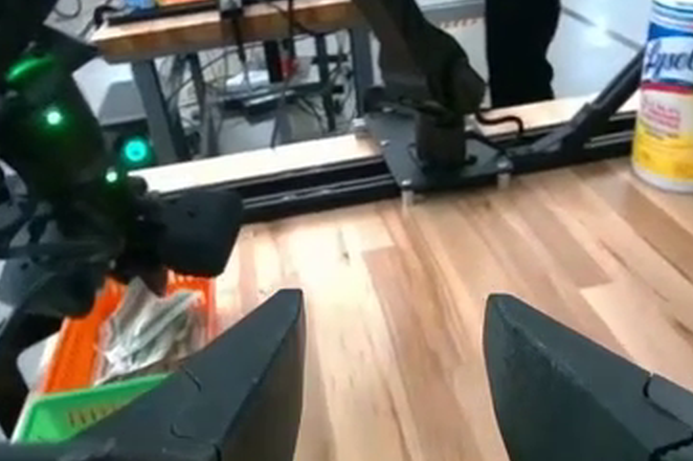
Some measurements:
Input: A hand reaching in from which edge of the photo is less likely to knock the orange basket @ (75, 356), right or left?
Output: right
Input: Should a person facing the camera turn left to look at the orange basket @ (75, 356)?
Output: no
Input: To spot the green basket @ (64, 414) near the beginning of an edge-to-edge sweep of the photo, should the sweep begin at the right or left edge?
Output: left
